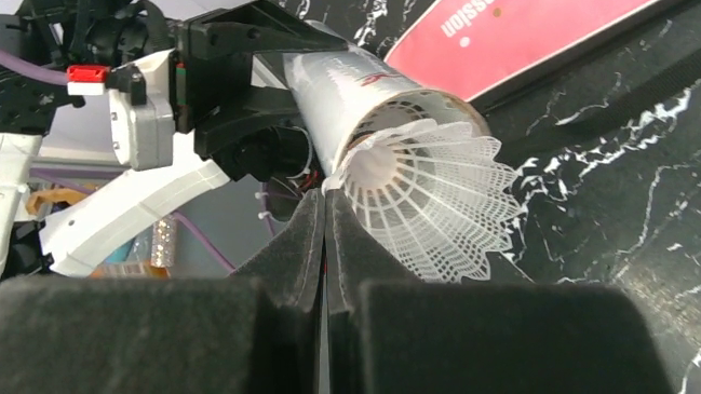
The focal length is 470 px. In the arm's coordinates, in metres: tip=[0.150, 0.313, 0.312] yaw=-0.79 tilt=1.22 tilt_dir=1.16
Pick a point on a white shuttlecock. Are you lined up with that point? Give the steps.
White shuttlecock: at (420, 178)
Going straight down, the gripper lands at: (449, 210)
Offset right in the image ≈ -0.009 m
Offset up in the image ≈ 0.013 m
Image right, in the arm's axes = (cos(yaw), sin(yaw)) = (cos(-0.79), sin(-0.79)) = (0.704, -0.710)
Image up, in the arm's axes = (-sin(yaw), cos(yaw)) = (0.710, 0.704)
Move = offset right * image right + offset up * image up = -0.009 * (0.704, -0.710) + 0.013 * (0.710, 0.704) = (0.003, 0.016) m
New position = tip + move = (0.150, 0.313) + (0.003, 0.016) = (0.153, 0.329) m
Distance to move = sqrt(0.003^2 + 0.016^2) = 0.016 m
Lined up (within 0.02 m)? 0.016 < 0.02, so yes
